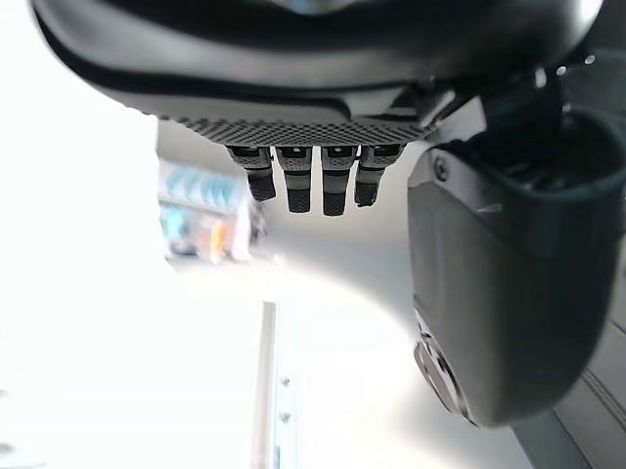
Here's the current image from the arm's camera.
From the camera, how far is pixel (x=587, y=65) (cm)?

18.1 centimetres

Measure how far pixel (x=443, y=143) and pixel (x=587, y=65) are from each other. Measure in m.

0.197 metres

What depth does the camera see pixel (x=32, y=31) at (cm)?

39.7 centimetres

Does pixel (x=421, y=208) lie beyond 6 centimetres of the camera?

Yes

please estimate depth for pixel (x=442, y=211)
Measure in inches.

2.8 inches

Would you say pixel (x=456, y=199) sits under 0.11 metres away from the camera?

Yes

